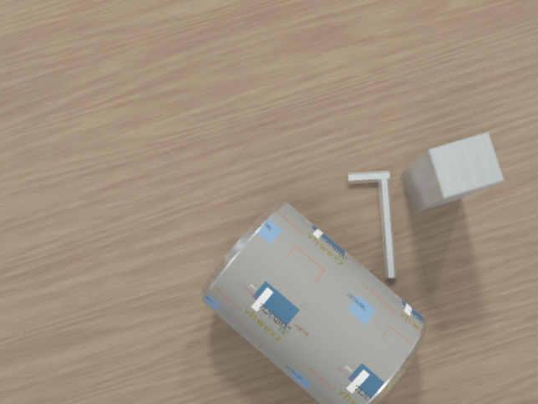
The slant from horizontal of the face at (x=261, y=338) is 53 deg.
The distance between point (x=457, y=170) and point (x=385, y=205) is 9 centimetres.
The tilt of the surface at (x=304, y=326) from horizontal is 13 deg.
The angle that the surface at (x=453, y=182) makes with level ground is 0 deg.
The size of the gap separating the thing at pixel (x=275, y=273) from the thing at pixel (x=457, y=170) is 5 centimetres.
